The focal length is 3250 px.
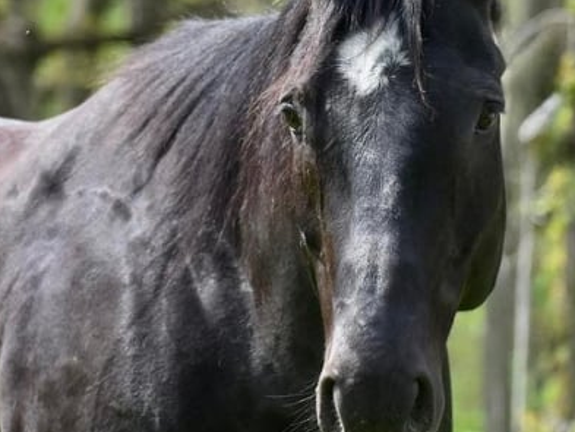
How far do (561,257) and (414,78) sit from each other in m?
12.1

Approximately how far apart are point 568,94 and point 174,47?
27.7ft

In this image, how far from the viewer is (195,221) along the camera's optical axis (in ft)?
20.7

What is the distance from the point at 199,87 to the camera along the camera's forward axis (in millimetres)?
6595

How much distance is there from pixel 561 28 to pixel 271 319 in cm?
1071

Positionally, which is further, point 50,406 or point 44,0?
point 44,0

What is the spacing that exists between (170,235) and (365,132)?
1.07 meters

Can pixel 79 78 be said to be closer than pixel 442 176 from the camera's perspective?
No

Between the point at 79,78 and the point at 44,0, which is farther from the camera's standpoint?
the point at 44,0

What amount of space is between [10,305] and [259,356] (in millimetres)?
797

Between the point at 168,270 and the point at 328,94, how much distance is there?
881 millimetres

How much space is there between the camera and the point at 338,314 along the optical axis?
5.21 metres

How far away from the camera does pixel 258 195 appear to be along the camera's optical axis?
609 centimetres

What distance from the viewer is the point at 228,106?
639 cm

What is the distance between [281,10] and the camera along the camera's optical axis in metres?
6.29

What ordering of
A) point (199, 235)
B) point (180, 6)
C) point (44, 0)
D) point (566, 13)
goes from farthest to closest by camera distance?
1. point (44, 0)
2. point (180, 6)
3. point (566, 13)
4. point (199, 235)

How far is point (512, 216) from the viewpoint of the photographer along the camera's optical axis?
18670 mm

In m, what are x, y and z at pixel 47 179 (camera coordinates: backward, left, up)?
(-6.89, 0.51, 0.08)

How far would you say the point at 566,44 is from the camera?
16654mm

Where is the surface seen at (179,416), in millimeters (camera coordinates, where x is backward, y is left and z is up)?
(-6014, 201, -371)

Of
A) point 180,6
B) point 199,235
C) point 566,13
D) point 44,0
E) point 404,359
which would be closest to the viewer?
point 404,359

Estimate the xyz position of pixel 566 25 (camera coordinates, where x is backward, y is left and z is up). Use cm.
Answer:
(-1647, -141, 96)

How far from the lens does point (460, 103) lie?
549 centimetres
